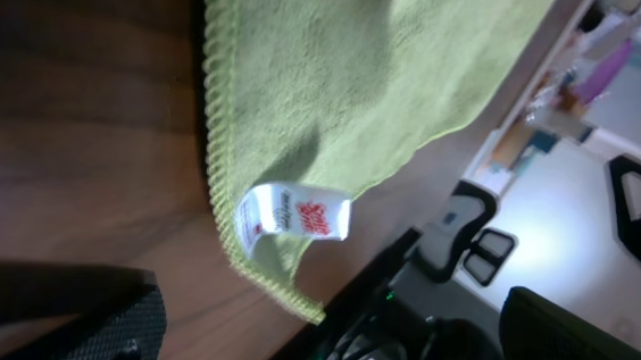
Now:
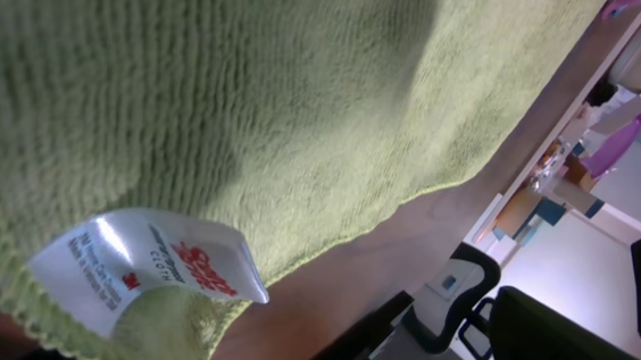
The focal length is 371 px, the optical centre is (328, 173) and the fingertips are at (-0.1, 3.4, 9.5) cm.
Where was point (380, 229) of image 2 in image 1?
[399, 172]
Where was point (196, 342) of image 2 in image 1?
[280, 269]
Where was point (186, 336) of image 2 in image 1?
[277, 265]
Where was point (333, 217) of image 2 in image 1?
[368, 167]
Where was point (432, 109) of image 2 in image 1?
[440, 72]
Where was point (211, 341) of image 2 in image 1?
[291, 268]
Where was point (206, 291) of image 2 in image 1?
[307, 232]
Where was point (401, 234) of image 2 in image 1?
[411, 176]
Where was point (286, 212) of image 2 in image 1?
[340, 168]
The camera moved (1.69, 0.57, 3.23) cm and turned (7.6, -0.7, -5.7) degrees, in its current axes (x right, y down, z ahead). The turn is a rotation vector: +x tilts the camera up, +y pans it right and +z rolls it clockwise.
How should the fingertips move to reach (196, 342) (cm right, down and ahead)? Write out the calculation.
Same point in image 1: (280, 269)
Lens distortion: small
Corrected for the turn = (280, 269) rotated by (-7.6, 0.7, 5.7) degrees = (270, 318)
Disparity in x = 270 − 196 = 74 px
Pixels from centre = 270 − 328 = -58 px
Depth = (focal length × move right − pixels from centre × move ahead) ÷ disparity = (371 × 1.69 − (-58) × 3.23) ÷ 74 = (626.99 − (-187.34)) ÷ 74 = 814.33 ÷ 74 = 11.0 cm
Right of the camera = (x − centre x) × depth ÷ focal length = (196 − 328) × 11.0 ÷ 371 = -3.9 cm
Down from the camera = (y − centre y) × depth ÷ focal length = (342 − 173) × 11.0 ÷ 371 = 5.0 cm
From the fingertips = (right, down, depth) − fingertips = (-3.9, 5.0, 11.0) − (-0.1, 3.4, 9.5) = (-3.8, 1.6, 1.5) cm
Between the fingers? no
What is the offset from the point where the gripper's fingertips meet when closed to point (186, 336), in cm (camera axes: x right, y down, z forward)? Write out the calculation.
Same point in image 1: (277, 265)
Lens distortion: small
Corrected for the turn = (277, 265) rotated by (-7.6, 0.7, 5.7) degrees = (268, 313)
Disparity in x = 268 − 186 = 82 px
Pixels from centre = 268 − 328 = -60 px
Depth = (focal length × move right − pixels from centre × move ahead) ÷ disparity = (371 × 1.69 − (-60) × 3.23) ÷ 82 = (626.99 − (-193.8)) ÷ 82 = 820.79 ÷ 82 = 10.0 cm
Right of the camera = (x − centre x) × depth ÷ focal length = (186 − 328) × 10.0 ÷ 371 = -3.8 cm
Down from the camera = (y − centre y) × depth ÷ focal length = (336 − 173) × 10.0 ÷ 371 = 4.4 cm
From the fingertips = (right, down, depth) − fingertips = (-3.8, 4.4, 10.0) − (-0.1, 3.4, 9.5) = (-3.7, 1.0, 0.5) cm
Between the fingers? maybe
